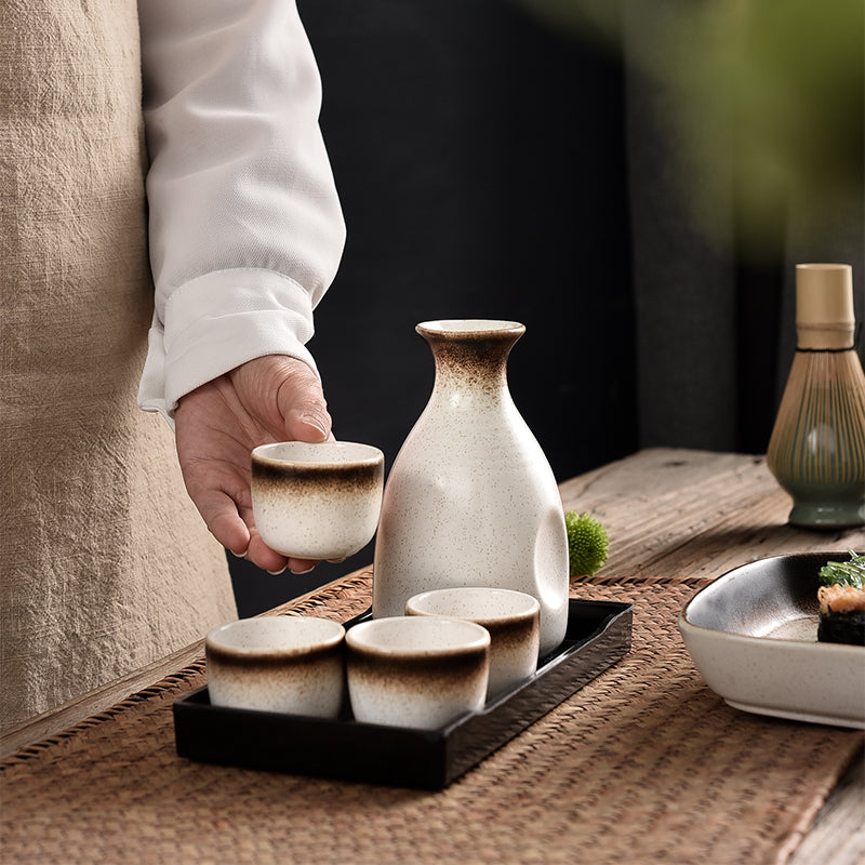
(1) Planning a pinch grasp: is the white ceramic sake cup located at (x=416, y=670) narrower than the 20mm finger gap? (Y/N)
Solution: N.
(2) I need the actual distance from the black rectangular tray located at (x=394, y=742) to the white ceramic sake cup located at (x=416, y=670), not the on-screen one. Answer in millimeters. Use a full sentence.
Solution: The direct distance between the black rectangular tray located at (x=394, y=742) and the white ceramic sake cup located at (x=416, y=670) works out to 28mm.
